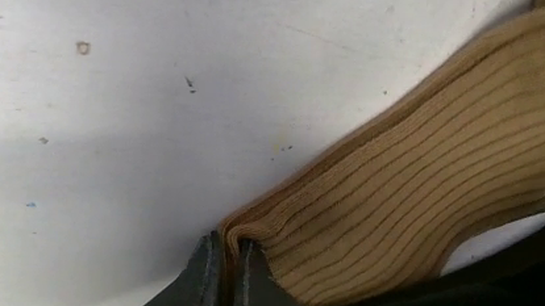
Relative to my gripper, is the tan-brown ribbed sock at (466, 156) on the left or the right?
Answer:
right
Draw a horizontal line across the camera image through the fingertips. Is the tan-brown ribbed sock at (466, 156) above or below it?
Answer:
Above.
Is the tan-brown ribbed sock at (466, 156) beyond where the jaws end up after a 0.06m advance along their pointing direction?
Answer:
No.
